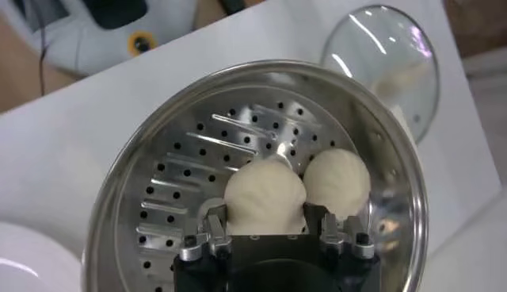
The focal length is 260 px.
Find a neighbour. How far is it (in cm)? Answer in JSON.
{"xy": [338, 182], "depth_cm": 25.7}
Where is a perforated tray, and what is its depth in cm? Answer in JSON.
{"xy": [190, 170], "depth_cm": 25.4}
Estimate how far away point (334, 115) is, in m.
0.293
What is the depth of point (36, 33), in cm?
76.9
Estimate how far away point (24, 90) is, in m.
0.954
